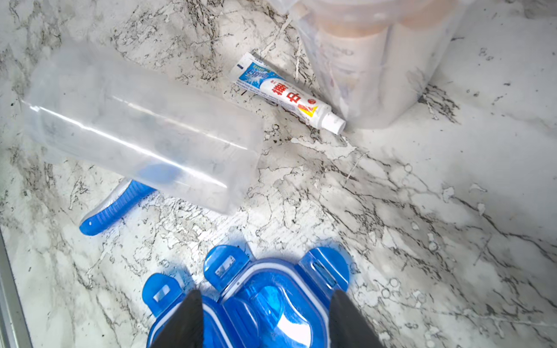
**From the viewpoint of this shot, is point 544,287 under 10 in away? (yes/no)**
Yes

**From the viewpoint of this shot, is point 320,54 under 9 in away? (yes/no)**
Yes

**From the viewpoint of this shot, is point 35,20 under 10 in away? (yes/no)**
No

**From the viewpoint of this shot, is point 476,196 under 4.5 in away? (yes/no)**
No

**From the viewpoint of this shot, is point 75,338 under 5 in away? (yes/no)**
No

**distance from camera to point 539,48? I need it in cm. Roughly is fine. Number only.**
19

